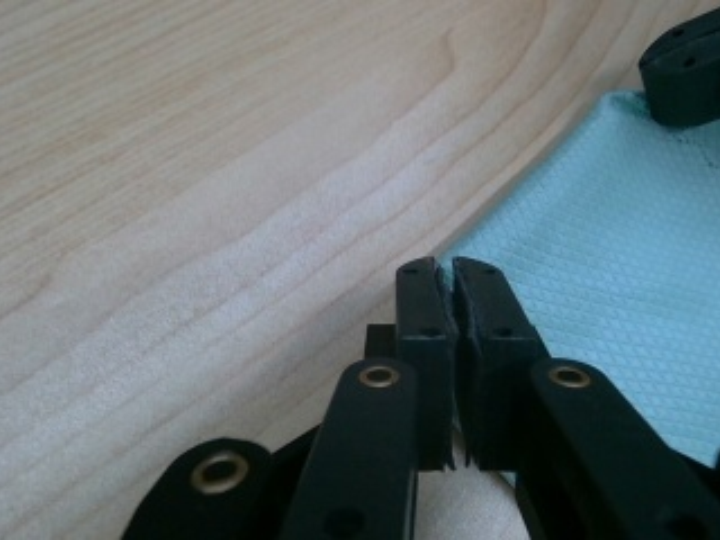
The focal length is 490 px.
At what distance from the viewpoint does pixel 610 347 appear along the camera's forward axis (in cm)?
10.3

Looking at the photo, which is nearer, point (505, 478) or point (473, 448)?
point (473, 448)

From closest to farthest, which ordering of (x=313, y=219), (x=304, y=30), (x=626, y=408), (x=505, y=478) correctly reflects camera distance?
1. (x=626, y=408)
2. (x=505, y=478)
3. (x=313, y=219)
4. (x=304, y=30)

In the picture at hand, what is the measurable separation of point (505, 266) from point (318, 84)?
3.16 inches

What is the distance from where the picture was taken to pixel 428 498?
0.347 ft

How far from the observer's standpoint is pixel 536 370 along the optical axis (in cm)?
6.9

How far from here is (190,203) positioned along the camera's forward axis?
127mm

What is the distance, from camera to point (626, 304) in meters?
0.11

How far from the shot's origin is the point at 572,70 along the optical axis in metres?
0.16

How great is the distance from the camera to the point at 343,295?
0.12 metres

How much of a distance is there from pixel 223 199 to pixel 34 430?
0.213ft

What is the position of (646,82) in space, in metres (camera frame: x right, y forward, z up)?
(0.088, 0.143, 0.058)

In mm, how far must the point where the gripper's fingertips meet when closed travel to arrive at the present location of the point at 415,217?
30

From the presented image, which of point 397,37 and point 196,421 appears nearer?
point 196,421

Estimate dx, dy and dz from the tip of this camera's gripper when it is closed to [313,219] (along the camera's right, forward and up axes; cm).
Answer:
(-3.0, 1.6, 2.1)

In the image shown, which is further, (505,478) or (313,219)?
(313,219)

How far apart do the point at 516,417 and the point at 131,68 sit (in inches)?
5.36

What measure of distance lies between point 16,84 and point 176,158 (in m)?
0.05

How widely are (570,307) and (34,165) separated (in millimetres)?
134

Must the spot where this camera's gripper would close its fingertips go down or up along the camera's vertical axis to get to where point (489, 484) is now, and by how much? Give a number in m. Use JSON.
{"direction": "down", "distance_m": 0.041}

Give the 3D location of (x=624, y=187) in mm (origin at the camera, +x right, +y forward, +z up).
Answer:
(73, 129, 23)

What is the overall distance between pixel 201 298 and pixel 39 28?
0.311 ft

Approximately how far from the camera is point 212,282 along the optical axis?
120 mm

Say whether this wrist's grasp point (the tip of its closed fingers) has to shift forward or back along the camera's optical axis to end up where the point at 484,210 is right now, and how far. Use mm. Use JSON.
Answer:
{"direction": "forward", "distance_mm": 22}

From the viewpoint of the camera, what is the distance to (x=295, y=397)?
0.11 metres

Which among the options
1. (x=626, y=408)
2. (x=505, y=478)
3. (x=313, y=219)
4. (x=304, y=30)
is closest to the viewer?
(x=626, y=408)

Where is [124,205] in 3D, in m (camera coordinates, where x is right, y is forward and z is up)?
(-0.058, 0.125, 0.016)
